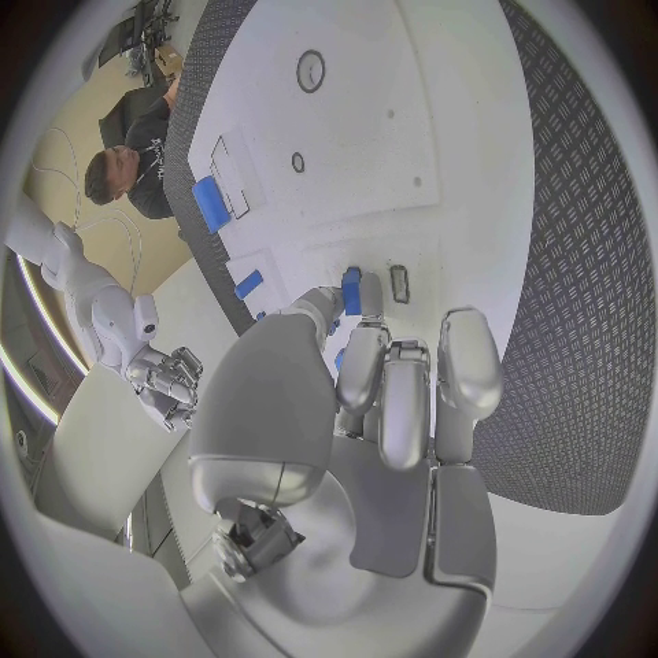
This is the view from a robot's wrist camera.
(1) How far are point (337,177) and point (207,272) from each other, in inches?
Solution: 20.4 in
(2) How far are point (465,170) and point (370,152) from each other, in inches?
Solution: 1.9 in
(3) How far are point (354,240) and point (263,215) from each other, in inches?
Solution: 4.2 in
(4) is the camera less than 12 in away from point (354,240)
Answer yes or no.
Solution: yes
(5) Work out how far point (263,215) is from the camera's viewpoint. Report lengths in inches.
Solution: 6.7 in
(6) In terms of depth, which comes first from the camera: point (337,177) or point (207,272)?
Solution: point (337,177)
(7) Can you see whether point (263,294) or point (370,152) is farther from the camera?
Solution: point (263,294)
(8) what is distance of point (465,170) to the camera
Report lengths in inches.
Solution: 2.4 in
